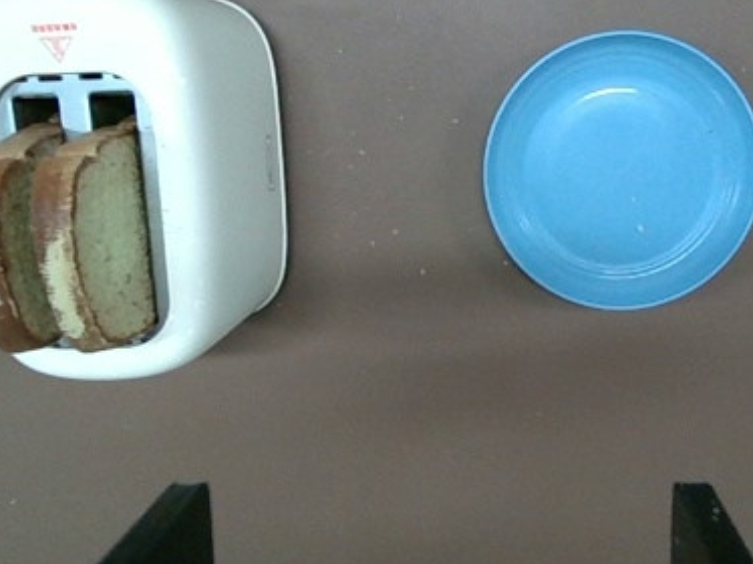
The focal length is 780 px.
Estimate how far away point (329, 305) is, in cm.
59.1
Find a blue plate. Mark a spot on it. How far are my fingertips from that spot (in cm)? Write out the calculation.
Where the fingertips would meet: pixel (445, 499), depth ≈ 16.4 cm
Blue plate: pixel (623, 164), depth ≈ 56.6 cm
Forward = object depth − fingertip depth = 56.6 − 16.4 = 40.2 cm
Right of the fingertips ≈ 10.4 cm
Down from the fingertips ≈ -9.1 cm
Total distance = √(forward² + right² + down²) = √(40.2² + 10.4² + (-9.1)²) = 42.5 cm
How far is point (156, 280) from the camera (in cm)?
43.1
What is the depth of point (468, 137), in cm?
57.2
